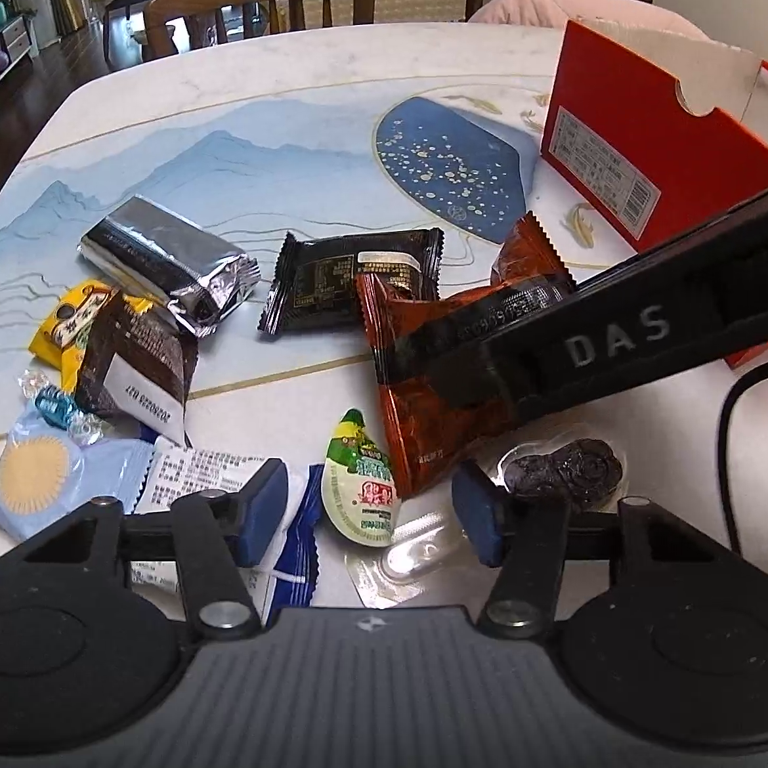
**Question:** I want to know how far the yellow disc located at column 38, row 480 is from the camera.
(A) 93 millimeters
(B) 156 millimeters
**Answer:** (B)

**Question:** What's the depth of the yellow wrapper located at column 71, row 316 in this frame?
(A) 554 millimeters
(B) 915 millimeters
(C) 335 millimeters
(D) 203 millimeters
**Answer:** (D)

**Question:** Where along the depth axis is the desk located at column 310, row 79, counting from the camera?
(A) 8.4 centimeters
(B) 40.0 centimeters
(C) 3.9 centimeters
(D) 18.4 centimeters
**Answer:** (B)

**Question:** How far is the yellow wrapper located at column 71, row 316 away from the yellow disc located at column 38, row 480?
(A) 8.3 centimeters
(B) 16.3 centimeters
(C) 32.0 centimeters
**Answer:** (A)

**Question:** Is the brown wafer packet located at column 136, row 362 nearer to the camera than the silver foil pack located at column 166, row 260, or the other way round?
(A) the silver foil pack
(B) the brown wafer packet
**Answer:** (B)

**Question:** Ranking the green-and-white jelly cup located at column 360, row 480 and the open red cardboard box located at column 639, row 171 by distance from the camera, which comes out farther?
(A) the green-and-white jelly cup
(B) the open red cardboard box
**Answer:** (B)

